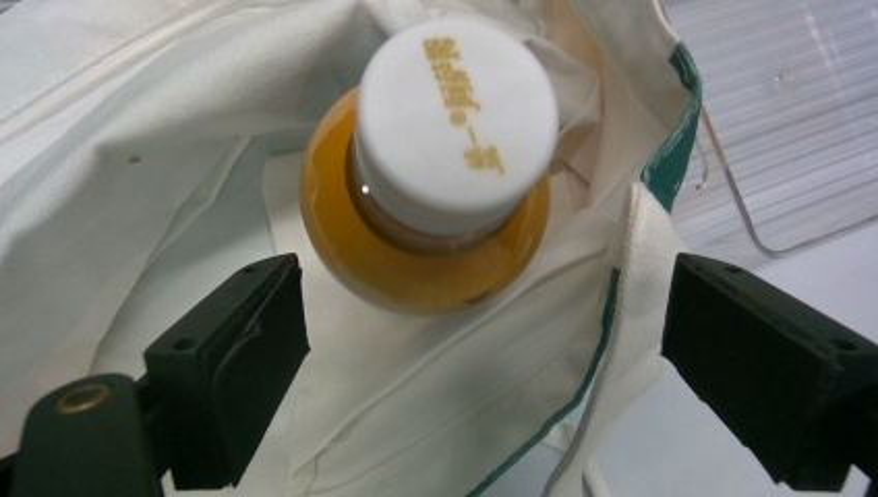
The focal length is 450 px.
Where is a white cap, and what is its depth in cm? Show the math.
Location: (456, 135)
Endpoints: (357, 128), (555, 128)
Span in pixels = 555 - 357 = 198 px
True span: about 2.8 cm
Distance from the camera = focal length * true span / span in pixels = 450 * 2.8 / 198 = 6.4 cm
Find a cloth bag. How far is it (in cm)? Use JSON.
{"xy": [168, 96], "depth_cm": 12.5}
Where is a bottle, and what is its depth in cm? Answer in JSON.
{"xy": [431, 148], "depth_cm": 6.1}
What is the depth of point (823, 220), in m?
0.26
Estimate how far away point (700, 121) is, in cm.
25.7
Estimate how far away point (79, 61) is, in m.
0.18
